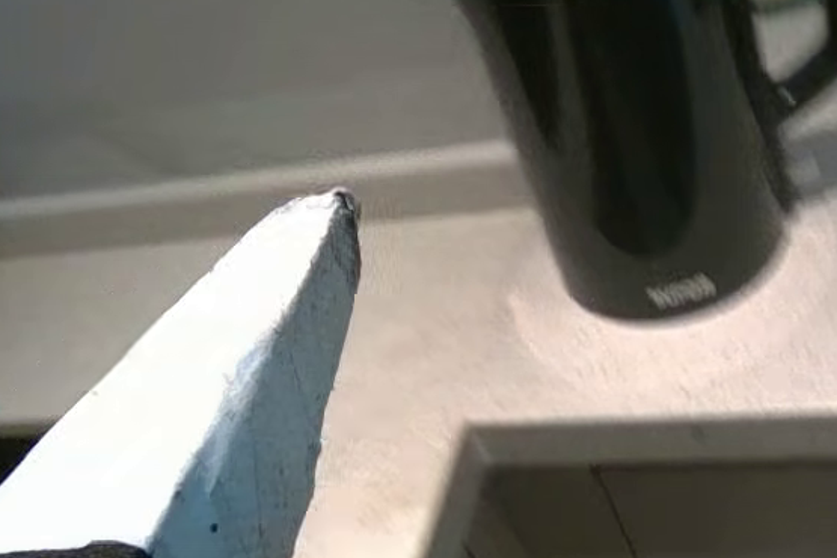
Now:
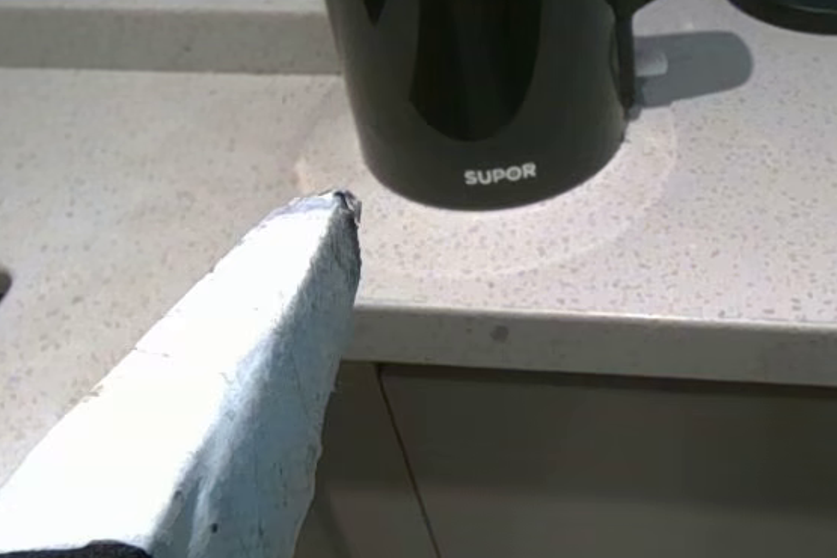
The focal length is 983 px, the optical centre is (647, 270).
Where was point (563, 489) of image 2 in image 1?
[766, 553]
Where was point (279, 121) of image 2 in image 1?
[491, 257]
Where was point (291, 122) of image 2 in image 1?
[501, 257]
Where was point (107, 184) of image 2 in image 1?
[362, 330]
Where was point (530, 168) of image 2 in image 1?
[703, 280]
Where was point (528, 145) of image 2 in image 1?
[699, 256]
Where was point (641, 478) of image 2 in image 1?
[836, 540]
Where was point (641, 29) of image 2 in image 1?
[790, 133]
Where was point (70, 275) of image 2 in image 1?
[345, 413]
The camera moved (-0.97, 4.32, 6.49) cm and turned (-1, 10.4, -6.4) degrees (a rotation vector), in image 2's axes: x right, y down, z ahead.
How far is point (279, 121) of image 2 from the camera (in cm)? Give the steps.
In image 1: (491, 257)
Lens distortion: small
With the camera's turn undone = (491, 257) rotated by (1, -10.4, 6.4) degrees = (304, 210)
Shift in y = 210 − 121 = 89 px
Pixels from centre = 210 − 270 = -60 px
Depth = (focal length × move down − pixels from centre × move ahead) ÷ shift = (983 × 4.32 − (-60) × 6.49) ÷ 89 = (4246.56 − (-389.4)) ÷ 89 = 4635.96 ÷ 89 = 52.1 cm
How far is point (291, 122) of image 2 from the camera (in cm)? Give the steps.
In image 1: (501, 257)
Lens distortion: small
With the camera's turn undone = (501, 257) rotated by (1, -10.4, 6.4) degrees = (315, 212)
Shift in y = 212 − 122 = 90 px
Pixels from centre = 212 − 270 = -58 px
Depth = (focal length × move down − pixels from centre × move ahead) ÷ shift = (983 × 4.32 − (-58) × 6.49) ÷ 90 = (4246.56 − (-376.42)) ÷ 90 = 4622.98 ÷ 90 = 51.4 cm
